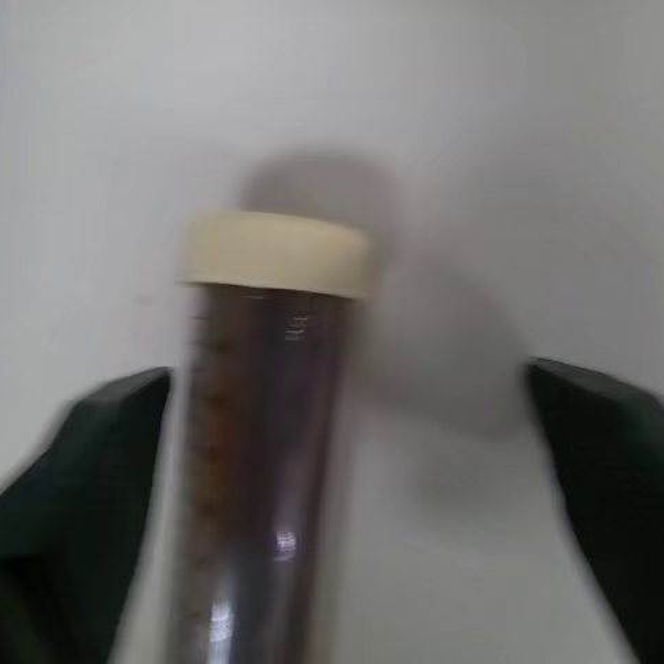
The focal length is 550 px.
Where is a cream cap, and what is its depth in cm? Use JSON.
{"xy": [278, 251], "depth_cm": 9.0}
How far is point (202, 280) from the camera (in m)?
0.095
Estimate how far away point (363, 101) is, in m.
0.110
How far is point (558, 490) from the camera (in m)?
0.087
